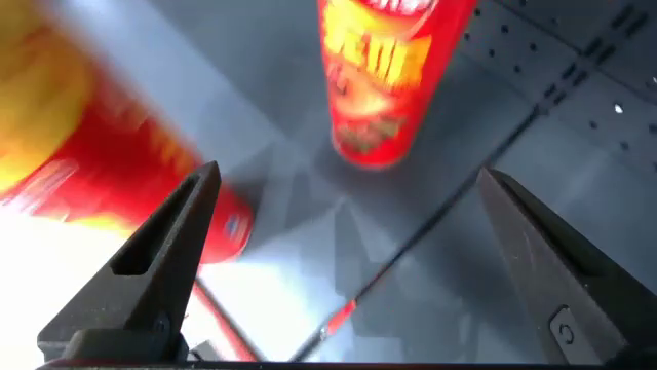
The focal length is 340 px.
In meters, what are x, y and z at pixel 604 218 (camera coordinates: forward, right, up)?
(0.263, 0.219, -0.027)

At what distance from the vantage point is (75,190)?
0.114 metres

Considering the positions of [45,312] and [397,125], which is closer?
[397,125]

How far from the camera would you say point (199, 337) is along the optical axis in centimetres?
25.6

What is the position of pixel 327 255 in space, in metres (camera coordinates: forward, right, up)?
(0.266, 0.001, -0.056)

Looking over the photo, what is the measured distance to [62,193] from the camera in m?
0.111

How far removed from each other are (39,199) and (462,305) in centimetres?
25.1

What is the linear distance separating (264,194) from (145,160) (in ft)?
0.501

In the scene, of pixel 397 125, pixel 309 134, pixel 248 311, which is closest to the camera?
pixel 397 125

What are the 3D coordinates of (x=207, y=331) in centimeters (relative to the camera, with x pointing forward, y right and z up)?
(25.8, -9.1, -11.3)

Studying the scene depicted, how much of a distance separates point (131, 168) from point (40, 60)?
0.048 metres

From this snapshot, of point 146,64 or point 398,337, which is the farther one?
point 146,64

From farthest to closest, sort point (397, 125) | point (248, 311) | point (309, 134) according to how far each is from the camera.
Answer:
1. point (309, 134)
2. point (248, 311)
3. point (397, 125)

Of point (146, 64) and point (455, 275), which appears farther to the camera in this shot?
point (146, 64)

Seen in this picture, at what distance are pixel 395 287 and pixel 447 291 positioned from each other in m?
0.038

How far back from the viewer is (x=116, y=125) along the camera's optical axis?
0.392 ft

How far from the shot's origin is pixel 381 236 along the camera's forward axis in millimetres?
268

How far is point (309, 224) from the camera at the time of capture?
276mm

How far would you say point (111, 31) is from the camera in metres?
0.368

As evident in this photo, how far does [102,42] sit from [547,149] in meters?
0.456

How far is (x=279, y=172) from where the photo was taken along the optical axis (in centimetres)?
29.3

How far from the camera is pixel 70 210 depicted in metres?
0.118

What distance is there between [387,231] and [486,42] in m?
0.176
